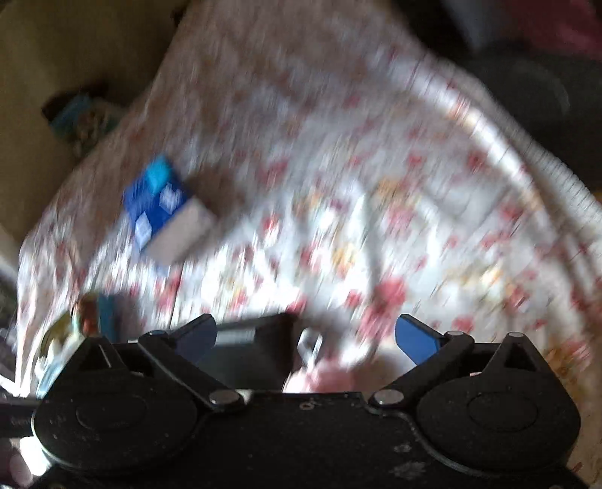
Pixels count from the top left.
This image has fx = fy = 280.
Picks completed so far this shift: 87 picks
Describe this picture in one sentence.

A black gripper with blue pads is in front of a flowered cloth holding a blue and white box, a dark box-like object, a soft pink item with a pale loop, and some blurry things on the left.

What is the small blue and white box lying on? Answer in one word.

Cloth

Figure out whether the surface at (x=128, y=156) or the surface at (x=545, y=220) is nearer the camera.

The surface at (x=545, y=220).

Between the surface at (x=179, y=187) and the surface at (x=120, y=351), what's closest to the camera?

The surface at (x=120, y=351).

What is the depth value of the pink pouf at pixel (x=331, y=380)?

161 mm.

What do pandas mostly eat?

Bamboo

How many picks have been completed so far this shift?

87 picks have been completed so far this shift.

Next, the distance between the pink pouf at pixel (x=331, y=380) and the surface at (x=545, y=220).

253 mm.

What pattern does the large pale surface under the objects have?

It has a floral pattern with red, pink and yellowish flowers.

